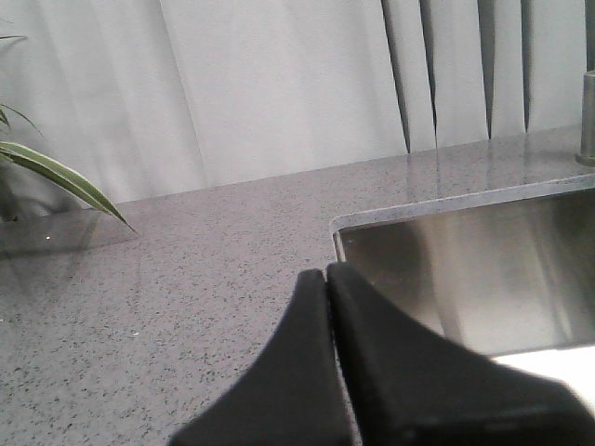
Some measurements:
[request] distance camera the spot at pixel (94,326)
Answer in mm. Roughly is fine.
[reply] approximately 365 mm
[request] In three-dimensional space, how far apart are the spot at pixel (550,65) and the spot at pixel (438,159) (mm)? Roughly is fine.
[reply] approximately 182 mm
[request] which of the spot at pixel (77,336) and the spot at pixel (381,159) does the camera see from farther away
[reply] the spot at pixel (381,159)
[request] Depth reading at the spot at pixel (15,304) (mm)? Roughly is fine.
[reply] approximately 427 mm
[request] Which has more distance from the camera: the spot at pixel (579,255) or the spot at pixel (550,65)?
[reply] the spot at pixel (550,65)
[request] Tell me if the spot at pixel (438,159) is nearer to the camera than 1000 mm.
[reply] yes
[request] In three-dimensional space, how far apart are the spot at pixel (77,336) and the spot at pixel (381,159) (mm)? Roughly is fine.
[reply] approximately 424 mm
